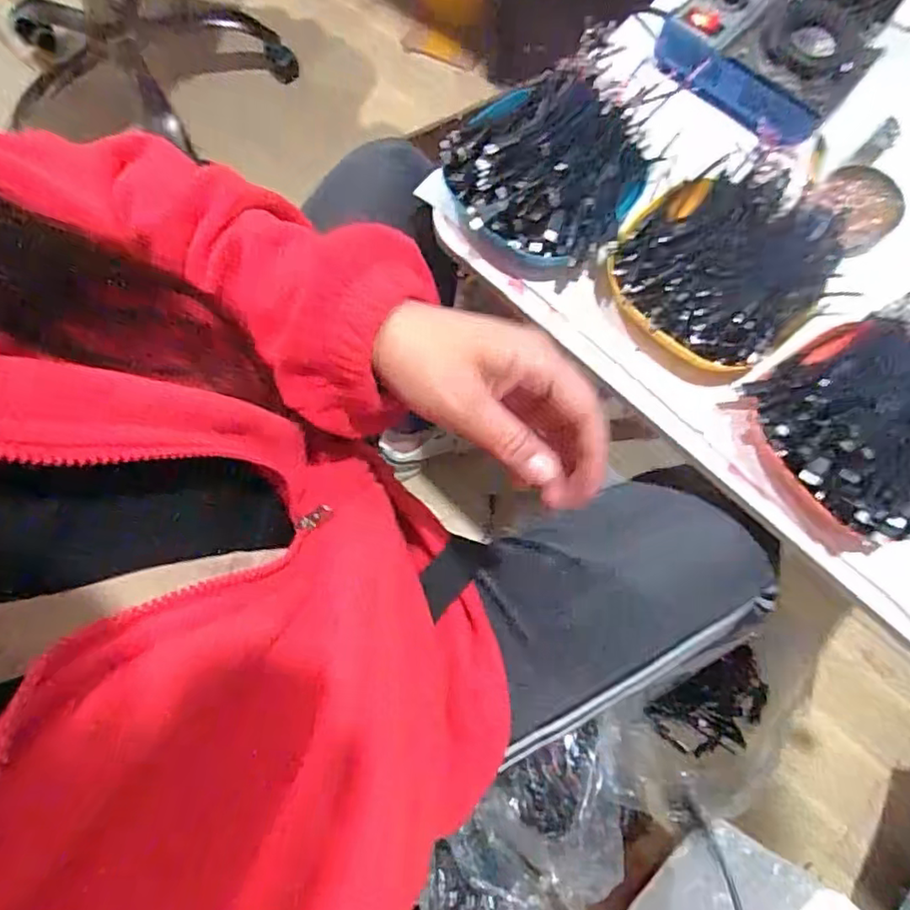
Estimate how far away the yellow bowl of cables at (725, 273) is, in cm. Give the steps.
Edge pixels: (789, 171), (643, 335)
True size ≈ 15.9 cm
Apparent size = √((789 − 643)² + (335 − 171)²) = 220 px
Focal length ≈ 610 px
Depth = focal length × true size / apparent size = 610 × 15.9 / 220 = 44.1 cm
